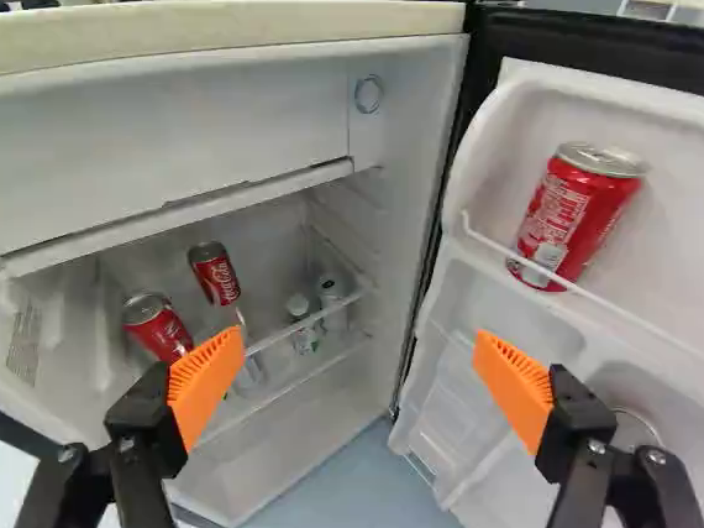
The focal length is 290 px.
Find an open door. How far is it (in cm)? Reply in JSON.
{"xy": [683, 296], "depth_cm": 20.0}
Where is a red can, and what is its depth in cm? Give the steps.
Position in the image: (572, 219)
Endpoints: (540, 183), (612, 225)
Span in the image = √((612 − 540)² + (225 − 183)²) = 83 px
Actual span ≈ 5.4 cm
Distance = focal length × actual span / span in the image = 290 × 5.4 / 83 = 18.9 cm
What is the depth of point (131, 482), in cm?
8.9
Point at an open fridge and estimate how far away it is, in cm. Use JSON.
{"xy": [178, 109], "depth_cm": 22.9}
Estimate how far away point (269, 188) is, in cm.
32.5
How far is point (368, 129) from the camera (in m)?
0.349
